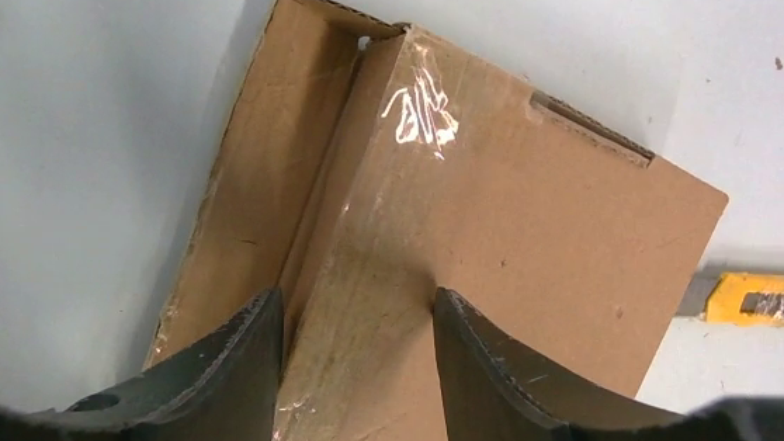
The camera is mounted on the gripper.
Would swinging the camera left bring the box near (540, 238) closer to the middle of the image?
No.
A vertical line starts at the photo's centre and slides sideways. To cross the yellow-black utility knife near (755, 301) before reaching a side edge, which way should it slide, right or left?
Right.
